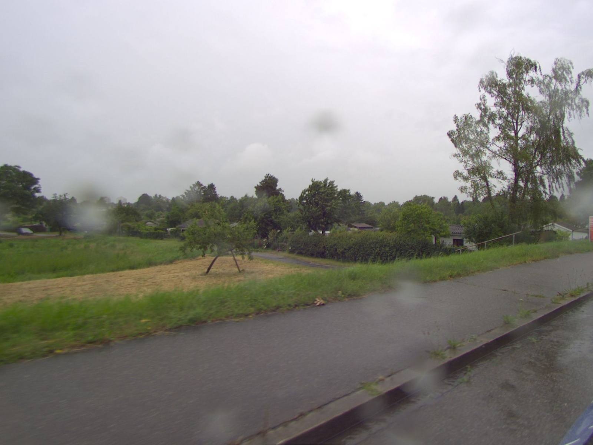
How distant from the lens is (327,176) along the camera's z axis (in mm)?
32608

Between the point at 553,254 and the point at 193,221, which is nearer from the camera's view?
the point at 553,254

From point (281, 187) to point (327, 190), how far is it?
3991 centimetres

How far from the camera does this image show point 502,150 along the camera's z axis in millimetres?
27969

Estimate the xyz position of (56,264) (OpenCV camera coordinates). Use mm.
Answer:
(-18104, 3073, 28508)

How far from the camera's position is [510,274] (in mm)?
8814

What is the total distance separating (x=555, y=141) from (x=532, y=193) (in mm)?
3778

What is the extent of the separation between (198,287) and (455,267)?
9.80 metres

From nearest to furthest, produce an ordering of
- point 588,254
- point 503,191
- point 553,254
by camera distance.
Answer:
point 553,254 → point 588,254 → point 503,191

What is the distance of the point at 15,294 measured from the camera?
55.7 ft

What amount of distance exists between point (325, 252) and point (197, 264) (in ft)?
32.7

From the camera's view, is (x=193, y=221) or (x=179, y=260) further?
(x=179, y=260)

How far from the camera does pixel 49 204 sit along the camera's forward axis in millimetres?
67089

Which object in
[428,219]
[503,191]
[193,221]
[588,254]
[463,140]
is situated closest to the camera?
[588,254]

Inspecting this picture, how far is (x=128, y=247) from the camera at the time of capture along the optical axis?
40.2 m

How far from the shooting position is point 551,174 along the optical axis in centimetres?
2940

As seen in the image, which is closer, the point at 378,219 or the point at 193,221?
the point at 193,221

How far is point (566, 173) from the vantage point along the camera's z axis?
2770 centimetres

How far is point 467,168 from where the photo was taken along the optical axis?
32397 mm

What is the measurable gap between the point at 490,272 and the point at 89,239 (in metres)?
57.5

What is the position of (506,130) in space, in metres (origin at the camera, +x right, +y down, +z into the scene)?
(15.10, -6.34, 25.86)

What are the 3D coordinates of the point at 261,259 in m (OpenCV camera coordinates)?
(-2.57, 2.63, 27.72)

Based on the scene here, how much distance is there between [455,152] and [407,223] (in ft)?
36.8
